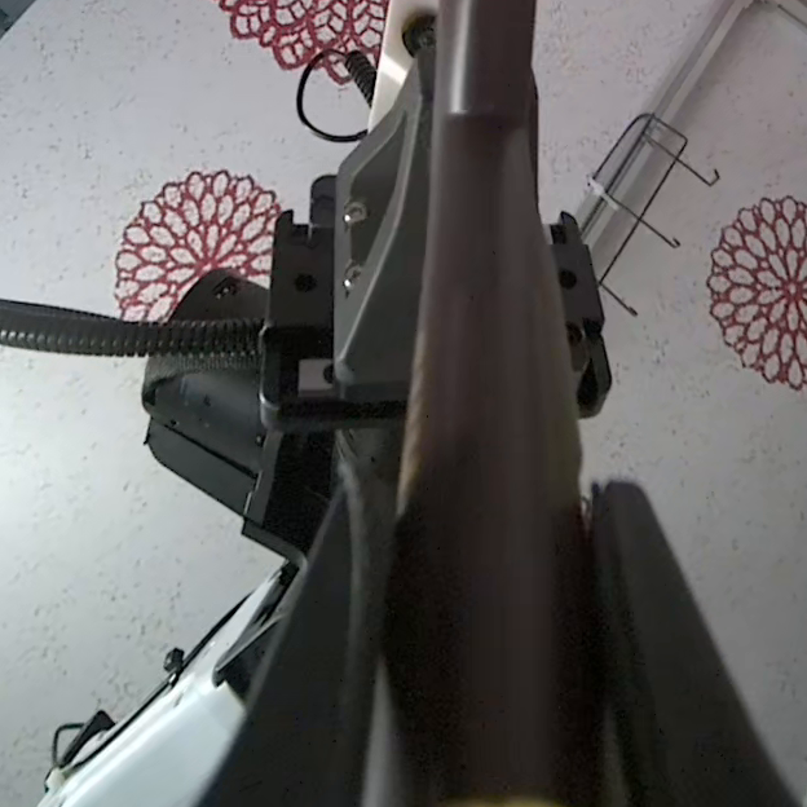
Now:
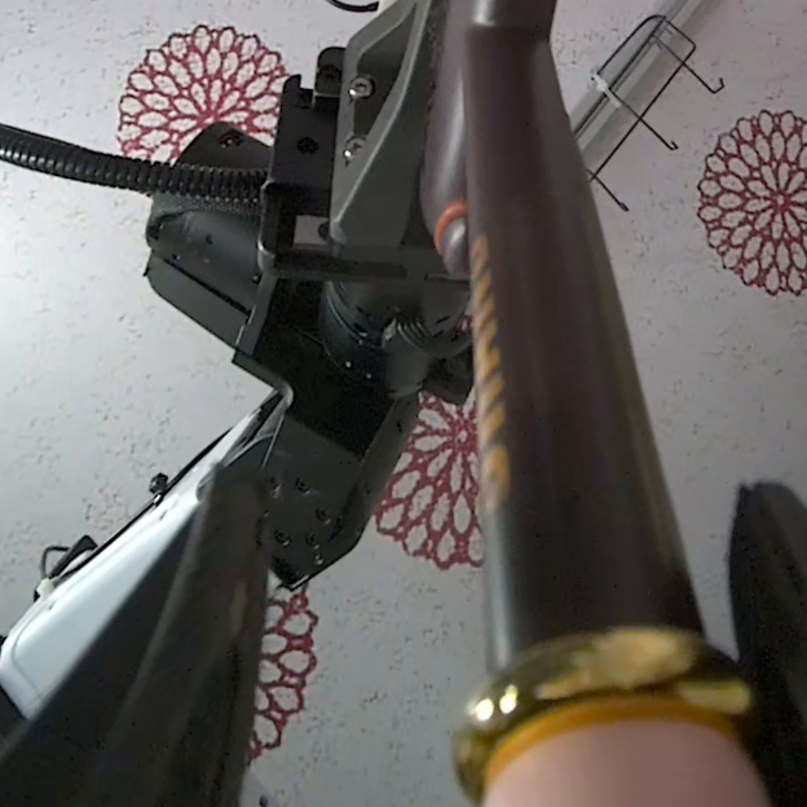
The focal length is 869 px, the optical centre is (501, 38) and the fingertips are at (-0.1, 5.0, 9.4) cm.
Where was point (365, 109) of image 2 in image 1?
[361, 234]
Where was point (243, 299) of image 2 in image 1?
[249, 462]
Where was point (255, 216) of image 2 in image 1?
[254, 369]
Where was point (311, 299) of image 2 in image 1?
[320, 453]
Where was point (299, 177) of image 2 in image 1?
[298, 318]
